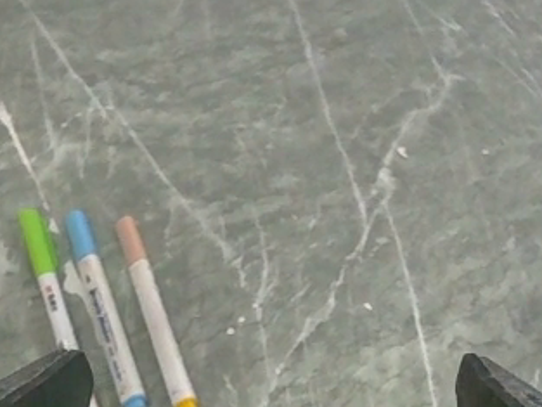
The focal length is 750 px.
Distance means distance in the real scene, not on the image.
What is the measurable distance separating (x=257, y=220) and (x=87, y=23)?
186 mm

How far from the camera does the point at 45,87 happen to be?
49.0 cm

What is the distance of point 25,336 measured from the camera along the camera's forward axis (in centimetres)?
39.1

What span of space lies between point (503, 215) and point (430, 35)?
184 millimetres

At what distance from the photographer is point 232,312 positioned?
0.435 meters

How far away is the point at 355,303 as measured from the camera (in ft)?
1.525

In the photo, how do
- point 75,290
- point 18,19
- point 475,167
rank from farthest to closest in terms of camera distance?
point 475,167
point 18,19
point 75,290

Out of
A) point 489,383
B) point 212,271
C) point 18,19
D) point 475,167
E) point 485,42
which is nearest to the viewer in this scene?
point 489,383

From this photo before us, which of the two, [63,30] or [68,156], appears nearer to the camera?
[68,156]

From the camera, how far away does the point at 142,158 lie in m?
0.481

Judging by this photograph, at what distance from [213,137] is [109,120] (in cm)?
6.8

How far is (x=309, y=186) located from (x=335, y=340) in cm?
11.4

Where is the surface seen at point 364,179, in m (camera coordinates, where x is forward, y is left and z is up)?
(0.530, -0.066, 0.016)

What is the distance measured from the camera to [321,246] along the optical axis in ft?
1.586

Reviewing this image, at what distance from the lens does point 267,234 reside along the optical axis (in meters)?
0.476

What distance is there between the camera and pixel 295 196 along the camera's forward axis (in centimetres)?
50.1

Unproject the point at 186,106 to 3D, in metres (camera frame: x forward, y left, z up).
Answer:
(0.517, 0.056, 0.064)

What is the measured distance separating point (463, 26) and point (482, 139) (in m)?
0.132

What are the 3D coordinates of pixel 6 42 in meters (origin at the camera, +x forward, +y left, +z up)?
(0.502, 0.170, 0.102)

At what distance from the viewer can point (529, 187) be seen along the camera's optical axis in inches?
22.78

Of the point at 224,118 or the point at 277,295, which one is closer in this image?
the point at 277,295

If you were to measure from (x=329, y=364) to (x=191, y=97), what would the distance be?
0.685ft

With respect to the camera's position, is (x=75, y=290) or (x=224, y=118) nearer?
(x=75, y=290)
